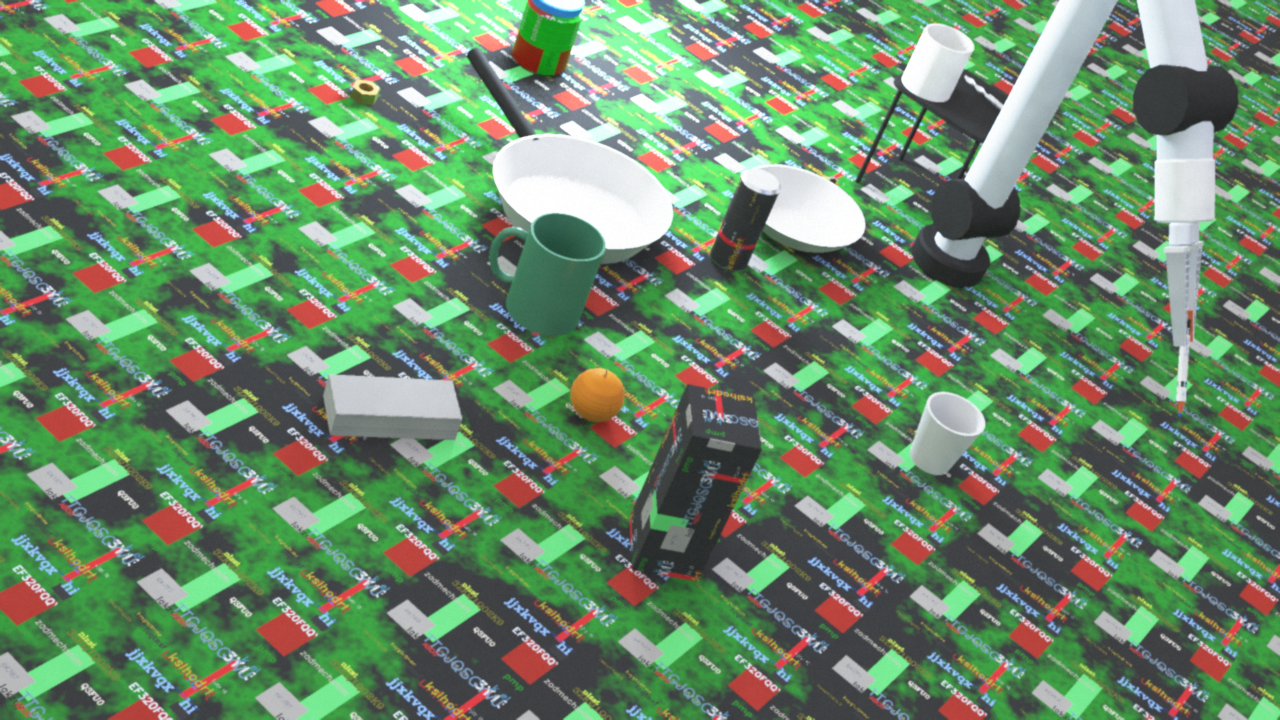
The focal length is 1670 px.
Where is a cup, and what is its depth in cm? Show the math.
Position in the image: (945, 432)
Endpoints: (914, 462), (967, 400)
Span in the image = √((967 - 914)² + (462 - 400)²) = 82 px
Physical span ≈ 9.9 cm
Distance = focal length × physical span / span in the image = 1670 × 9.9 / 82 = 201.6 cm
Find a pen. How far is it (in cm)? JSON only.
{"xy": [1183, 371], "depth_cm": 202.1}
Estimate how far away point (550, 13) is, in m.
2.35
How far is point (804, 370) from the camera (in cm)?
207.4
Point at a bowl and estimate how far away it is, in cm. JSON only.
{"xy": [811, 212], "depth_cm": 234.7}
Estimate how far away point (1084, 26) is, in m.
2.09
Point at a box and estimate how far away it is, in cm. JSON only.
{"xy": [694, 482], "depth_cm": 164.3}
